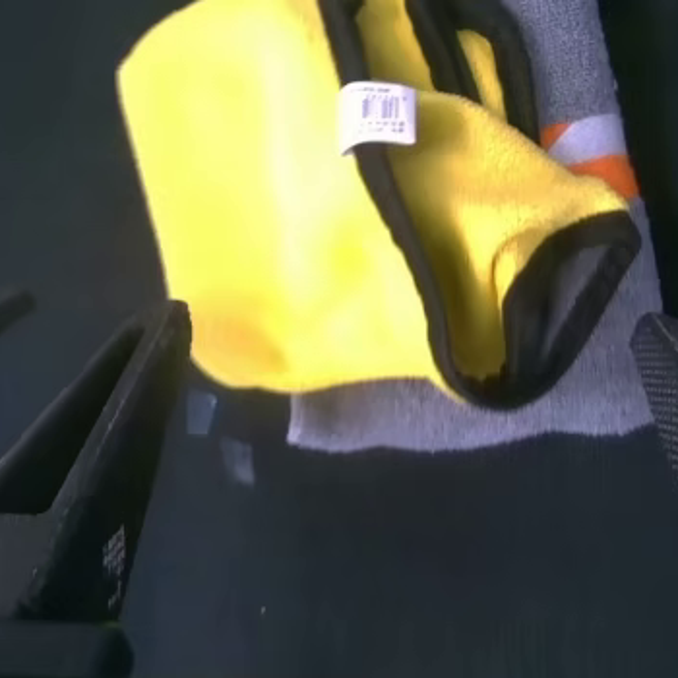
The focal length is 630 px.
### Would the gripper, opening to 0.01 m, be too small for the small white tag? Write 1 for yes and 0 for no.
1

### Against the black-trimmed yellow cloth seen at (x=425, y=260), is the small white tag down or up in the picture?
up

